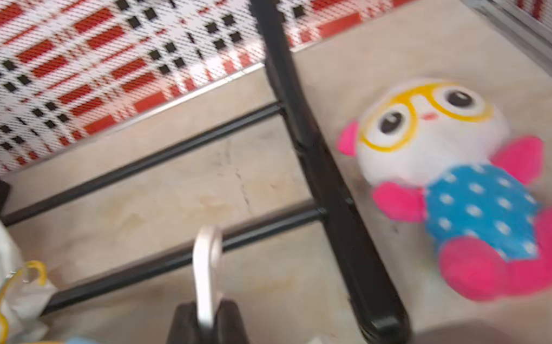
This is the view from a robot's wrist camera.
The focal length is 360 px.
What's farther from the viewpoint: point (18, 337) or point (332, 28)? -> Point (332, 28).
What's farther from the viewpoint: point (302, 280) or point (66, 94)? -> Point (66, 94).
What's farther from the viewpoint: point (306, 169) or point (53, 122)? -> Point (53, 122).
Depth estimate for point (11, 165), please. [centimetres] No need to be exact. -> About 69 centimeters.
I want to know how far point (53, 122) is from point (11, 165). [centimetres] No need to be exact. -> About 16 centimeters.
